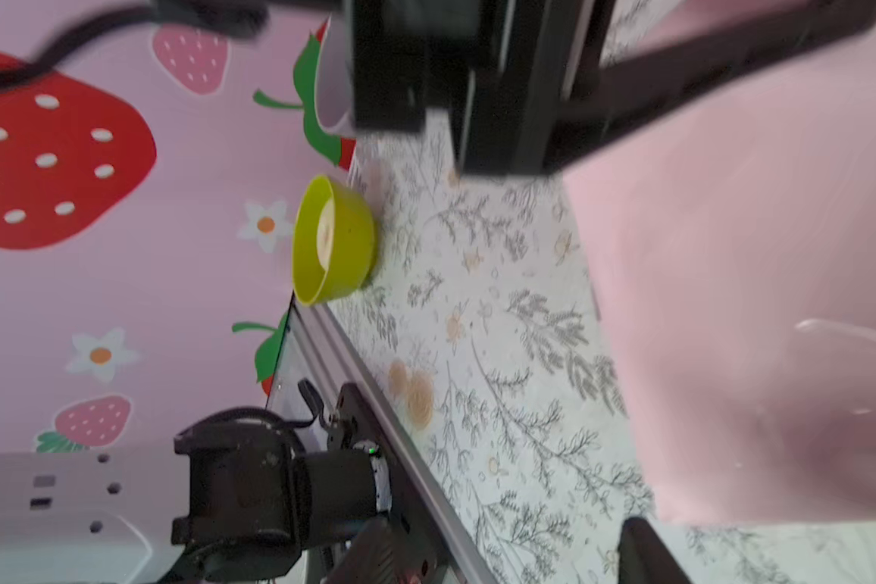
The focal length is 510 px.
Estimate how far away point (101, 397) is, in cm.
56.6
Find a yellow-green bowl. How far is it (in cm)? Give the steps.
Location: (360, 241)
Edge pixels: (334, 182), (334, 298)
Apparent span = 298 − 182 = 116 px
Physical span ≈ 9.4 cm
Depth = focal length × physical span ÷ apparent span = 510 × 9.4 ÷ 116 = 41.3 cm
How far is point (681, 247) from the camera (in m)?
0.146
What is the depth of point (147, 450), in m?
0.299
